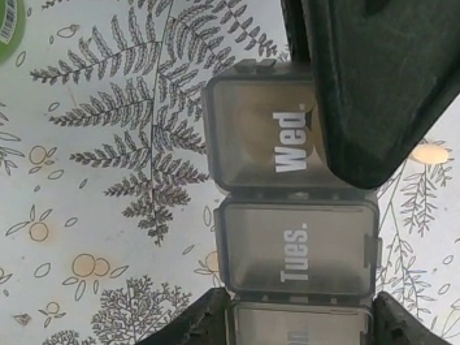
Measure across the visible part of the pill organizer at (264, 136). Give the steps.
Physical span ≈ 2.9 cm
Edge pixels: (269, 59), (279, 189)
Apparent span = sqrt((279 - 269)^2 + (189 - 59)^2) = 130 px
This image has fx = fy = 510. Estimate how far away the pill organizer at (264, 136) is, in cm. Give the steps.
Depth = focal length * physical span / apparent span = 510 * 2.9 / 130 = 11.4 cm
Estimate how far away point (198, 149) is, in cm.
23.2
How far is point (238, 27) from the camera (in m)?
0.226
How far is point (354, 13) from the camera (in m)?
0.087
